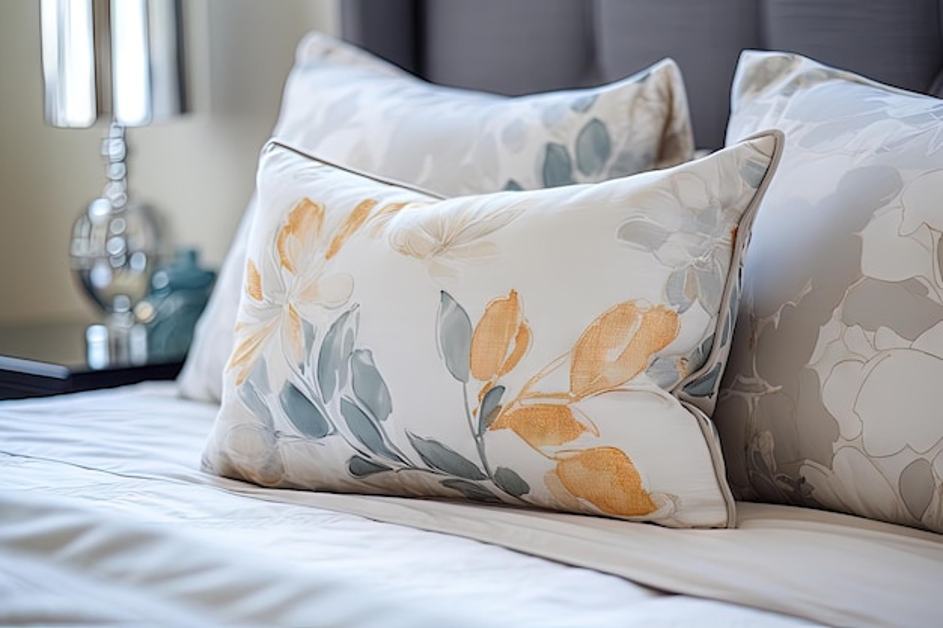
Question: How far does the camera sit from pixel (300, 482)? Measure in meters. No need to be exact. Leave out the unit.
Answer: 1.92

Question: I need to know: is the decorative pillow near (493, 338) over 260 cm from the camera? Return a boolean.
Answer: False

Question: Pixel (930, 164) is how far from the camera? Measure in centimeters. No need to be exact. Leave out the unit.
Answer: 181

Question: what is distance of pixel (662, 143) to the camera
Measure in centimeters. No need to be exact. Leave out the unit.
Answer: 226

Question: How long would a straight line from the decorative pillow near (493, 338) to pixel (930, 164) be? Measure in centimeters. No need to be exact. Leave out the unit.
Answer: 43

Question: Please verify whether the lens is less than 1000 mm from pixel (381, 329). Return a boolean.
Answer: False

